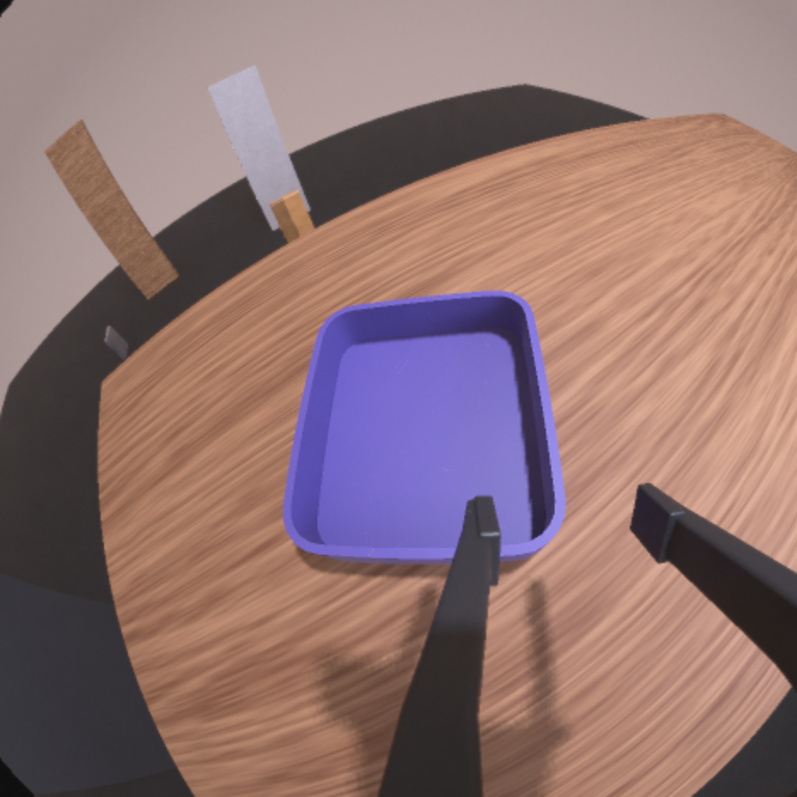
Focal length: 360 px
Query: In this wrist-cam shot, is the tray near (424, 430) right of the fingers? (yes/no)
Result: No
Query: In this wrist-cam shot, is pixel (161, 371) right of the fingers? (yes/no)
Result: No
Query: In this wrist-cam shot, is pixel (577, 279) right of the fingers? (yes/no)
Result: Yes
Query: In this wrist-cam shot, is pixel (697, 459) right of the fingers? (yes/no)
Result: Yes
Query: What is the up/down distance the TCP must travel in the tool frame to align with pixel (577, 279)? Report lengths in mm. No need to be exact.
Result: 112 mm up in the tool frame.
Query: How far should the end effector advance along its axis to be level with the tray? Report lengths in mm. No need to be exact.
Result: 144 mm in the pointing direction.
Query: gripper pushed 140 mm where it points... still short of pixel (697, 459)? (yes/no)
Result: No
